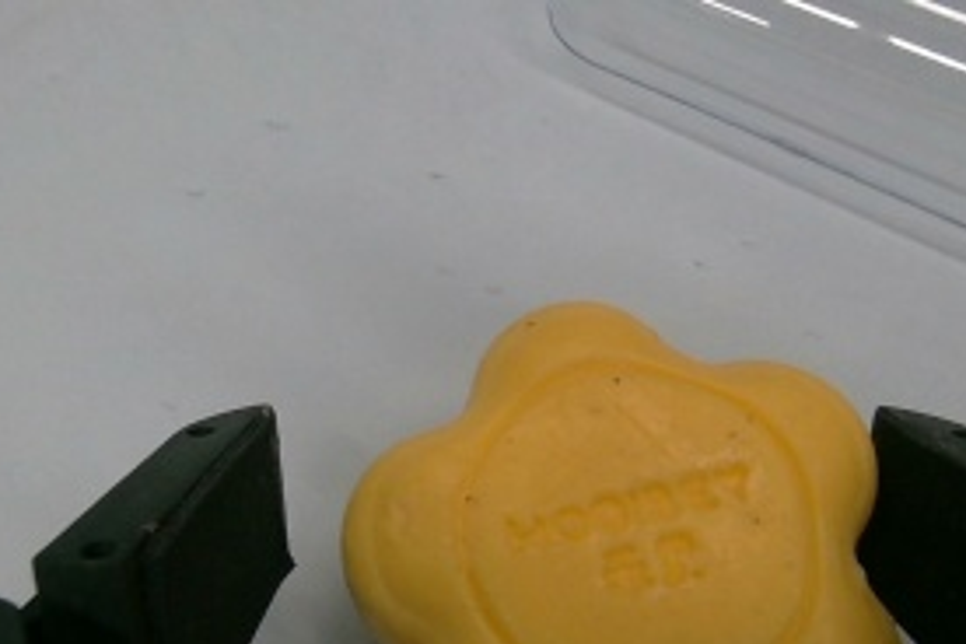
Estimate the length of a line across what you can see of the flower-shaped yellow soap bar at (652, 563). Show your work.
Physical size ≈ 5.5 cm
Endpoints: (359, 605), (855, 535)
Size in the image = √((855 − 359)² + (605 − 535)²) = 501 px
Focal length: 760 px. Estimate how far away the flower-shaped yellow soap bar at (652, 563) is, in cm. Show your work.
Distance = focal length × physical size / size in the image = 760 × 5.5 / 501 = 8.3 cm
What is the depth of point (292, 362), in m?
0.13
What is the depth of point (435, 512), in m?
0.08
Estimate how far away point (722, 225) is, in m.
0.14
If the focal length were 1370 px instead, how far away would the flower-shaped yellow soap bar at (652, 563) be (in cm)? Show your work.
Distance = focal length × physical size / size in the image = 1370 × 5.5 / 501 = 15.0 cm
